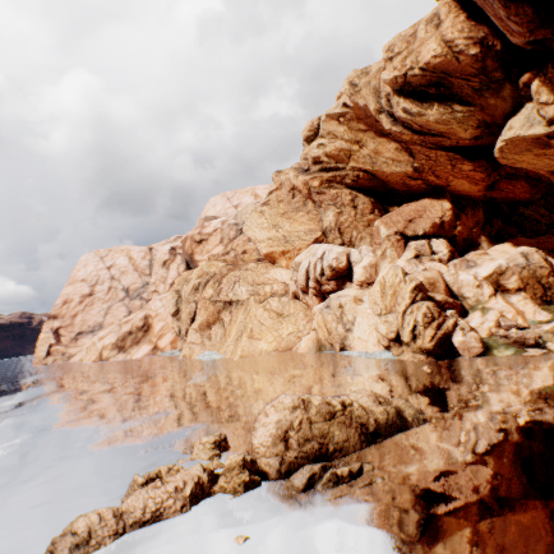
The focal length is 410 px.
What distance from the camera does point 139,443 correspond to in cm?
2428

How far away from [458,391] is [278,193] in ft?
157

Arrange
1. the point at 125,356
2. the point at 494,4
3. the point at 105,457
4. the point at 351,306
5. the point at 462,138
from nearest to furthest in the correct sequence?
the point at 105,457 → the point at 494,4 → the point at 462,138 → the point at 351,306 → the point at 125,356

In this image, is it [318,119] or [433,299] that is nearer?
[433,299]

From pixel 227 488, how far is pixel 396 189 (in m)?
48.5

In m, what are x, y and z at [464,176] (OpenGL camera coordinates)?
(20.35, 11.10, -44.64)

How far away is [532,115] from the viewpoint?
107 feet

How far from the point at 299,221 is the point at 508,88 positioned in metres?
35.9

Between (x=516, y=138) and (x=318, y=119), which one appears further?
(x=318, y=119)

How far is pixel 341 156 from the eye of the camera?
55215 millimetres

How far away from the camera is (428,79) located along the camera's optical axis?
35.6 m

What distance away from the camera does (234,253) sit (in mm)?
78488

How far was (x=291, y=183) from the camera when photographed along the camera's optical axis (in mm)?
64138

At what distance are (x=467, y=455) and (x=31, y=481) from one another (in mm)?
20067

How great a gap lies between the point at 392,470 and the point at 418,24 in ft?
127

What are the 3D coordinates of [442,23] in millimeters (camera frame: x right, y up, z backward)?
(14002, 21562, -33395)

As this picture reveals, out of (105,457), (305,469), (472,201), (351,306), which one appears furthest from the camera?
(472,201)

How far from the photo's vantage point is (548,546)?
11214 mm

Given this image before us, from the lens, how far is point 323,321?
49334 millimetres

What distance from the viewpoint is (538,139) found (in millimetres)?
33755

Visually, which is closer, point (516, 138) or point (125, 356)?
point (516, 138)

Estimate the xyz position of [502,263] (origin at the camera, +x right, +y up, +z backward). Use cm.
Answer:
(2162, 148, -4033)

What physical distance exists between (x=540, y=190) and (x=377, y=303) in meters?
24.4
